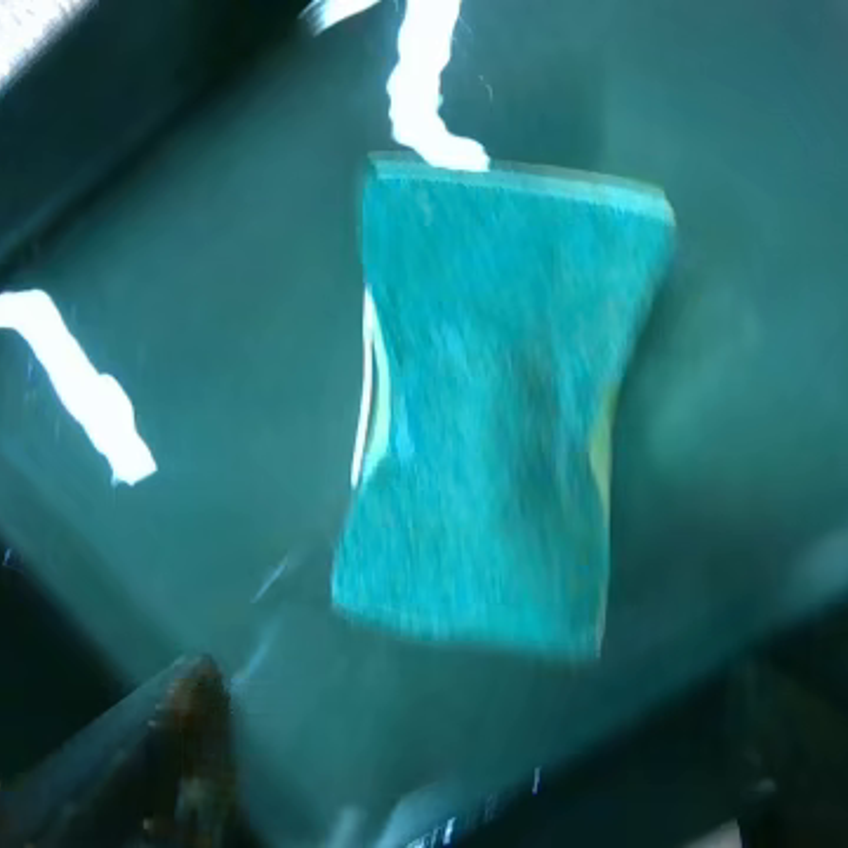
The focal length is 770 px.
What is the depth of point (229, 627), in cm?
19.1
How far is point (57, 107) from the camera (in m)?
0.16
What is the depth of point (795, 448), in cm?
17.1
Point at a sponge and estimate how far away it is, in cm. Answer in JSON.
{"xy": [514, 255], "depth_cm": 13.6}
